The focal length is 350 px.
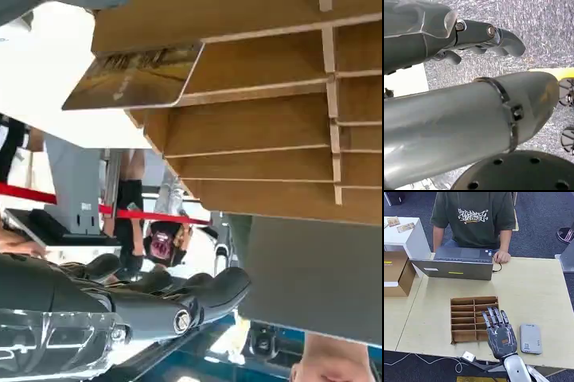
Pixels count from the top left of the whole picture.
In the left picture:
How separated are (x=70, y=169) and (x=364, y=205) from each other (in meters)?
1.418

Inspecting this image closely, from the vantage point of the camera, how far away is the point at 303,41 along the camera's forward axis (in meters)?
0.155

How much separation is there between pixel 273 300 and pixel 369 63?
24.6 cm

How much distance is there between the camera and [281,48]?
15.8 centimetres

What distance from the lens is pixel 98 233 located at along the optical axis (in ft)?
5.193

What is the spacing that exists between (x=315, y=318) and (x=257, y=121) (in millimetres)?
207

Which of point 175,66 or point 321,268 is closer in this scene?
point 175,66

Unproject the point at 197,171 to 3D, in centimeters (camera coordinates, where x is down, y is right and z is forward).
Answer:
(-1.4, 0.4, 24.4)

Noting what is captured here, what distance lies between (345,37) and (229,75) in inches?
1.94

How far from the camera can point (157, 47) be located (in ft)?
0.487

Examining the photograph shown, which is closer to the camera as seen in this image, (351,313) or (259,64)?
(259,64)

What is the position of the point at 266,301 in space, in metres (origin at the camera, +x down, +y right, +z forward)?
(0.105, 0.071, 0.333)

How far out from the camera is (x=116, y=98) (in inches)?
5.34

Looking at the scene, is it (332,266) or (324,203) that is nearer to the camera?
(324,203)

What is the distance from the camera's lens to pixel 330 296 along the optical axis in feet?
1.057

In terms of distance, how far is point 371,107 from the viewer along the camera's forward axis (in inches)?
6.32

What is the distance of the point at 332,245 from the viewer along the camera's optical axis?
33.7 centimetres
